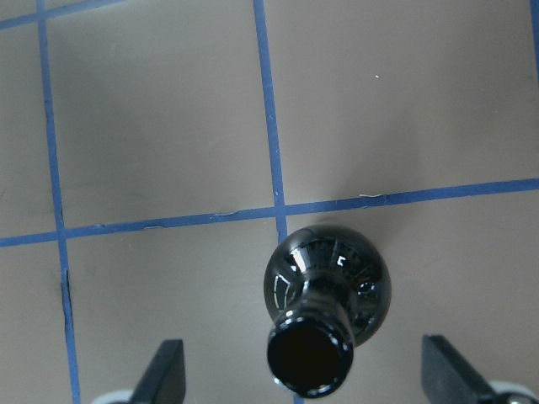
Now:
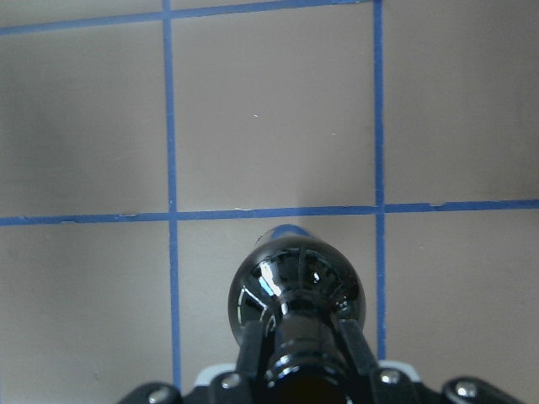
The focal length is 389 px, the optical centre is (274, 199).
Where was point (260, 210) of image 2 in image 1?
[392, 195]
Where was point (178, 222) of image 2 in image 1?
[288, 218]
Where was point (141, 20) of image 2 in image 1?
out of view
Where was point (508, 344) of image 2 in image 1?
out of view
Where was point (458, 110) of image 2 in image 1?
out of view
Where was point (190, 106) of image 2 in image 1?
[293, 73]
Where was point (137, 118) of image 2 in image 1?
[228, 95]
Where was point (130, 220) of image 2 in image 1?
[227, 220]
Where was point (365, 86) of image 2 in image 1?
[522, 24]
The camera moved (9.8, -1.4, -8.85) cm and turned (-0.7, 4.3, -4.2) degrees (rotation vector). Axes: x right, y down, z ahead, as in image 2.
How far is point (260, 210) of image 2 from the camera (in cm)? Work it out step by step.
Same point in image 1: (392, 195)
Lens distortion: small
Without the rotation = (392, 195) rotated by (0.7, -4.3, 4.2) degrees = (361, 198)
Shift in x = 361 - 260 = 101 px
Pixels from centre = 361 - 274 = 87 px
Depth = (focal length * move right - pixels from centre * move ahead) / shift = (389 * 9.8 - 87 * (-8.85)) / 101 = (3812.2 - (-769.95)) / 101 = 4582.15 / 101 = 45.4 cm
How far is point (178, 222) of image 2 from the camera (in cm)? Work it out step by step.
Same point in image 1: (288, 218)
Lens distortion: small
Without the rotation = (288, 218) rotated by (0.7, -4.3, 4.2) degrees = (258, 213)
Shift in x = 258 - 178 = 80 px
Pixels from centre = 258 - 274 = -16 px
Depth = (focal length * move right - pixels from centre * move ahead) / shift = (389 * 9.8 - (-16) * (-8.85)) / 80 = (3812.2 - 141.6) / 80 = 3670.6 / 80 = 45.9 cm
